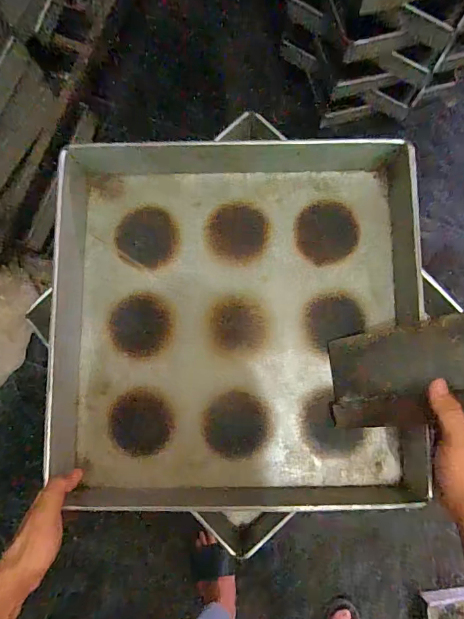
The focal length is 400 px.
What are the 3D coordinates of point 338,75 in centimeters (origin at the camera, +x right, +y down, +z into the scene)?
(28.0, -60.5, 107.8)

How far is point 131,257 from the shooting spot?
20.48 inches

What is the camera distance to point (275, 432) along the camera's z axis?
48.5 centimetres

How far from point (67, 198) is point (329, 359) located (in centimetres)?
36.8

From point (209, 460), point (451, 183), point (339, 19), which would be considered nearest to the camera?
point (209, 460)

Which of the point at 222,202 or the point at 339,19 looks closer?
the point at 222,202

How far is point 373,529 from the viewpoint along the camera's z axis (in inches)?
41.31

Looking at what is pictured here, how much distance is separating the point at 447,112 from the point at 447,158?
0.13 metres

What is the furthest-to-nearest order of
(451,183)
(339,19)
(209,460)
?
(451,183)
(339,19)
(209,460)

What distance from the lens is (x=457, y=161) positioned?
1.26m

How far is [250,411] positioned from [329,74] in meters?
0.96

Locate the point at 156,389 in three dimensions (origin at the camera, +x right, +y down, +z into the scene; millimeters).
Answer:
(-95, 102, 503)

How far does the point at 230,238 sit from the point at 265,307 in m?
0.10

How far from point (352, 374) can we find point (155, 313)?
257mm

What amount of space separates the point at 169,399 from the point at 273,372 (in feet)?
0.45

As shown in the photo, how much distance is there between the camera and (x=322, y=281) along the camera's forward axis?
51.2cm

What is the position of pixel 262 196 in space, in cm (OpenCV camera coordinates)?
(4.0, -14.5, 53.2)

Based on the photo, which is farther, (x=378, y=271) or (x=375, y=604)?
(x=375, y=604)

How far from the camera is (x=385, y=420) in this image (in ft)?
1.52

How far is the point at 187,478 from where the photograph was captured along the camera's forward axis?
48.2 cm

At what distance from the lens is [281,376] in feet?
1.63

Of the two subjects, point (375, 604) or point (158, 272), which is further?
point (375, 604)

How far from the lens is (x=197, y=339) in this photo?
1.689 feet
